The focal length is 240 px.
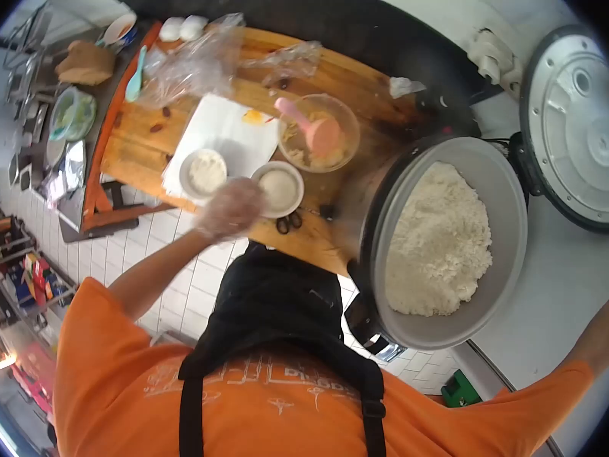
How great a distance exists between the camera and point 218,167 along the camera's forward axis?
547 millimetres

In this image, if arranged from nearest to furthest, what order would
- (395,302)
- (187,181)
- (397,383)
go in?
1. (397,383)
2. (395,302)
3. (187,181)

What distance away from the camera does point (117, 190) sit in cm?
109.8

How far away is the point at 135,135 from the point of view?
53.7 centimetres

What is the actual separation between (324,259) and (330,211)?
0.131 meters

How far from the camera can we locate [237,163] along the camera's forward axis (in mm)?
580

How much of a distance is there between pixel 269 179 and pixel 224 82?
0.987 ft

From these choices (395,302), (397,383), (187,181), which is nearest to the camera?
(397,383)

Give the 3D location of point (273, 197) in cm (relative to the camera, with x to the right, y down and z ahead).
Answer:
(-7.2, -7.1, 53.3)

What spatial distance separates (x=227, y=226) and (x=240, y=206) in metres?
0.043

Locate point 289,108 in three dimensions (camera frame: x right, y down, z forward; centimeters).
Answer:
(-2.9, -24.9, 44.2)

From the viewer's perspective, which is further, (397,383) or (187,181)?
(187,181)

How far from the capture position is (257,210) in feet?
1.409

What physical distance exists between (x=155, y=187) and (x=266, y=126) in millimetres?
355

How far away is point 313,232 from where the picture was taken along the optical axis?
0.618 meters

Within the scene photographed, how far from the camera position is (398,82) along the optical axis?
503mm

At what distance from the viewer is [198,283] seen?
4.330 feet

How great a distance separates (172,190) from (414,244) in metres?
0.627

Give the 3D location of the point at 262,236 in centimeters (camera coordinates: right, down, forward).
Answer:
(-10.8, 2.1, 60.0)

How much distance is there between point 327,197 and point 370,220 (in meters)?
0.303

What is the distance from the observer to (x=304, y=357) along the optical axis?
0.911ft
